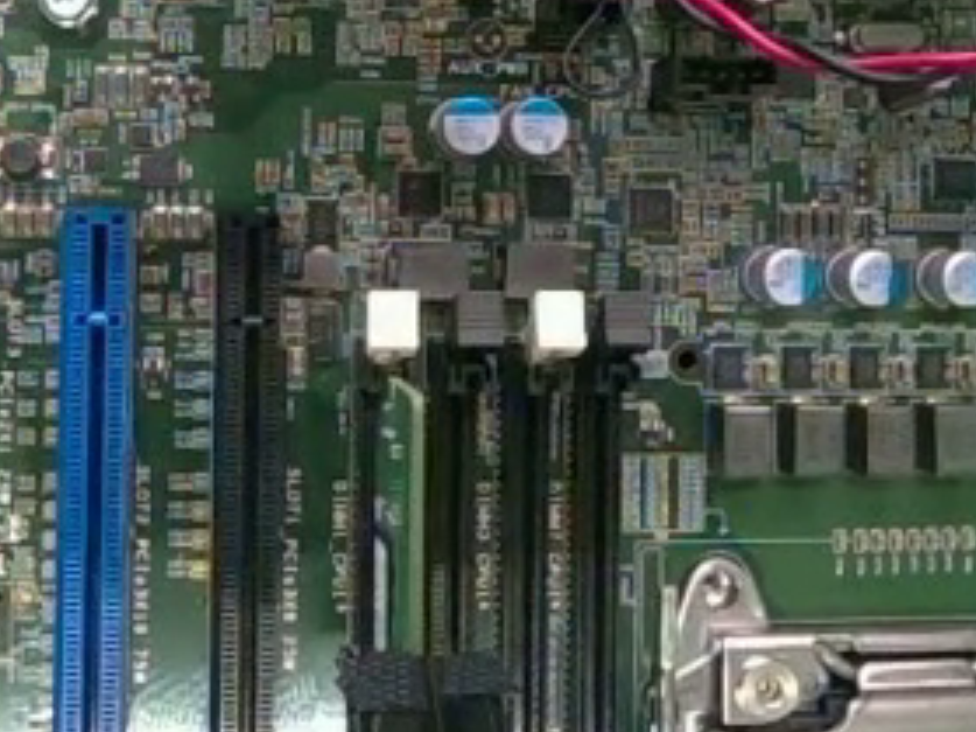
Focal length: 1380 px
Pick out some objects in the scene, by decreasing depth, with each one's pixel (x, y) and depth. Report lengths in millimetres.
silver cylindrical capacitor: [771, 274]; 196 mm
silver cylindrical capacitor: [858, 278]; 195 mm
silver cylindrical capacitor: [467, 127]; 189 mm

